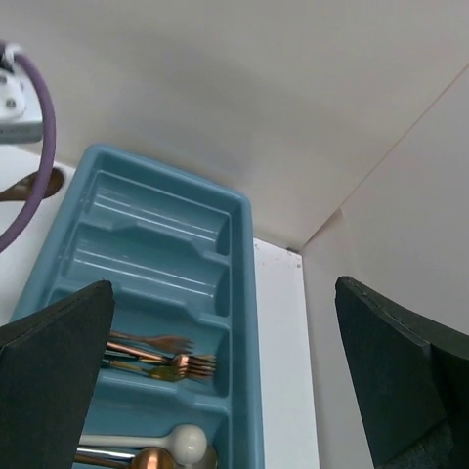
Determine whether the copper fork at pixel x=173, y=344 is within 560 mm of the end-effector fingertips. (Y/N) Y.
